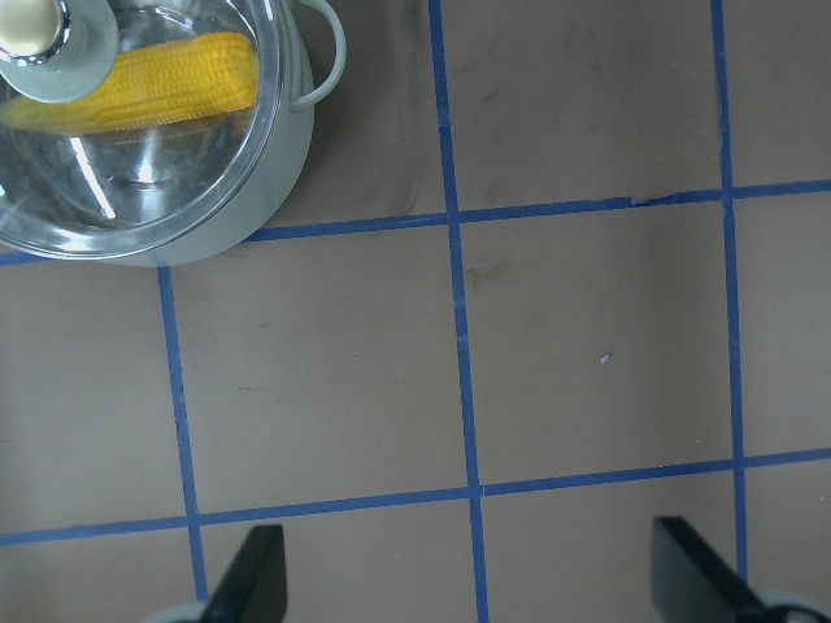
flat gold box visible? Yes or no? No
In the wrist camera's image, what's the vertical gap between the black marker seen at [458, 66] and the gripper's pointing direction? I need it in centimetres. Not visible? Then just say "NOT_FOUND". NOT_FOUND
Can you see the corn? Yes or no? Yes
